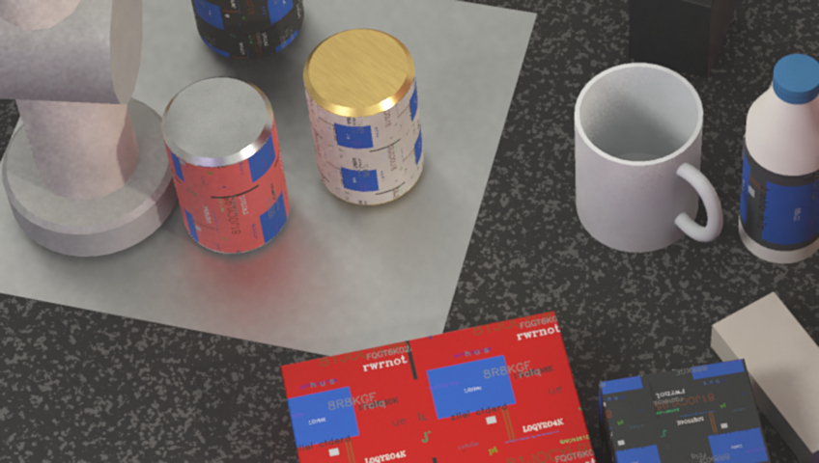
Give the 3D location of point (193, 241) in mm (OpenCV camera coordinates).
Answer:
(-148, 7, 1730)

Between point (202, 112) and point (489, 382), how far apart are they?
0.864 feet

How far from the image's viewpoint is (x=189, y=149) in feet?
5.369

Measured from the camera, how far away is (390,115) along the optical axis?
5.437 ft

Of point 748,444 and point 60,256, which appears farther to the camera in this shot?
point 60,256

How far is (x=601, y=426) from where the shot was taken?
1.609m

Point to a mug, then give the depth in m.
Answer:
(641, 131), 1.722 m

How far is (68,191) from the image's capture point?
5.598 feet

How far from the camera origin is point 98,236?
1705 millimetres

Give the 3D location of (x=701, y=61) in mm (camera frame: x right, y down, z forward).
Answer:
(205, -120, 1766)

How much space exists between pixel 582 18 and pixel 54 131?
40.6cm

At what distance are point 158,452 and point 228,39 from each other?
322mm

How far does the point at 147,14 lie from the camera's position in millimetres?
1845

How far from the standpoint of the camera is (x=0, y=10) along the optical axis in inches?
61.70

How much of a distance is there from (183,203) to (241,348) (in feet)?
0.348

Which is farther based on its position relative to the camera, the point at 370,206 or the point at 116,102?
the point at 370,206

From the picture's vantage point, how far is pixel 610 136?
172.1cm
